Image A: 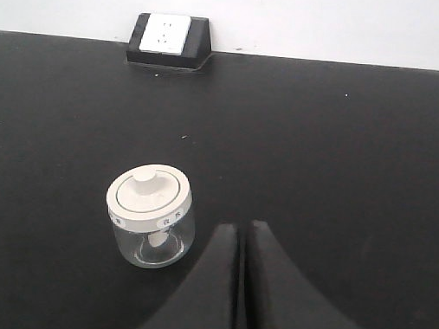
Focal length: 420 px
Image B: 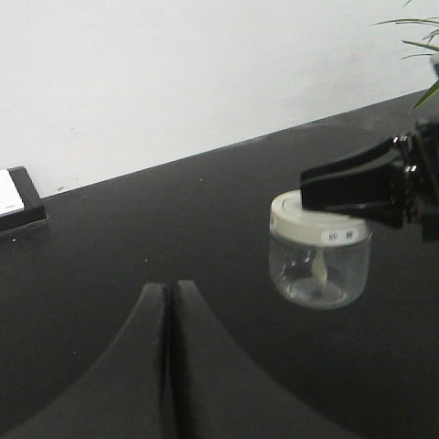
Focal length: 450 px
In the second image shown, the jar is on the right.
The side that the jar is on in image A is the left.
